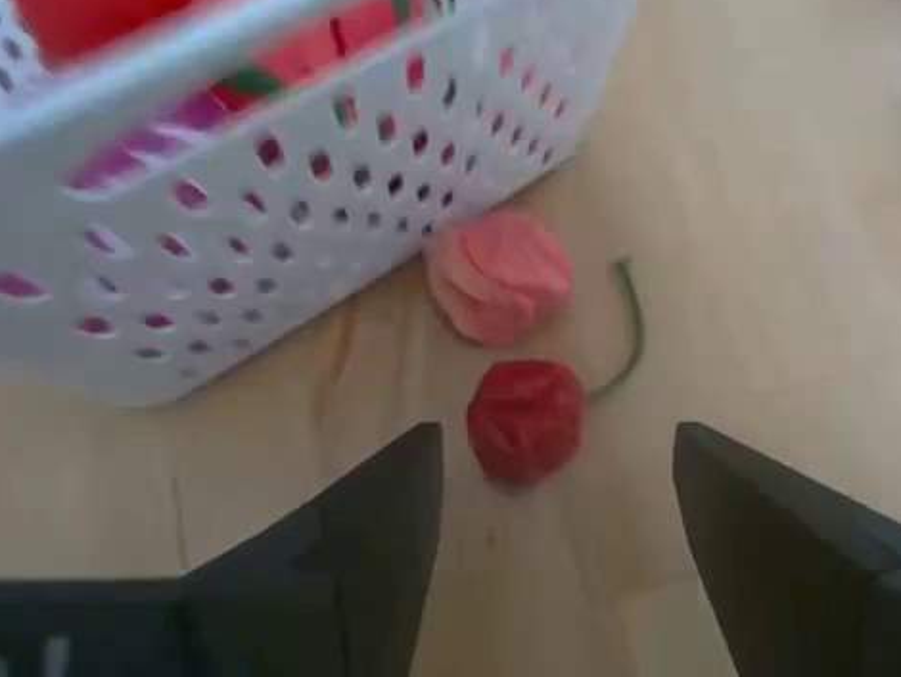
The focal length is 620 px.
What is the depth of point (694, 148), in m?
0.160
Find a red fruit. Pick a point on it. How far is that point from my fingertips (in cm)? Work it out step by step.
Where the fingertips would meet: pixel (569, 440), depth ≈ 10.9 cm
Red fruit: pixel (528, 401), depth ≈ 12.1 cm
Forward = object depth − fingertip depth = 12.1 − 10.9 = 1.2 cm
Right of the fingertips ≈ -0.7 cm
Down from the fingertips ≈ -0.6 cm
Distance = √(forward² + right² + down²) = √(1.2² + (-0.7)² + (-0.6)²) = 1.5 cm
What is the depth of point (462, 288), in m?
0.129
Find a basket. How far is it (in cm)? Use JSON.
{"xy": [123, 286], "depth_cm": 9.6}
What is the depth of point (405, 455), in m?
0.089
